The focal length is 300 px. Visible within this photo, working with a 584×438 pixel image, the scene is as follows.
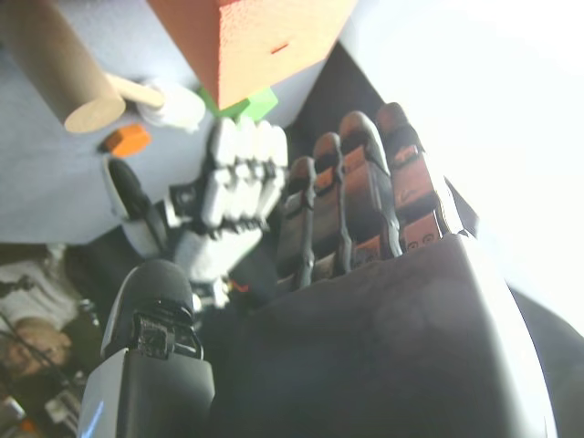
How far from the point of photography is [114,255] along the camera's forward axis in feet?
2.385

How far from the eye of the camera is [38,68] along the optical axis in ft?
0.570

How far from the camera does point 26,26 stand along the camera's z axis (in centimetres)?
17.3
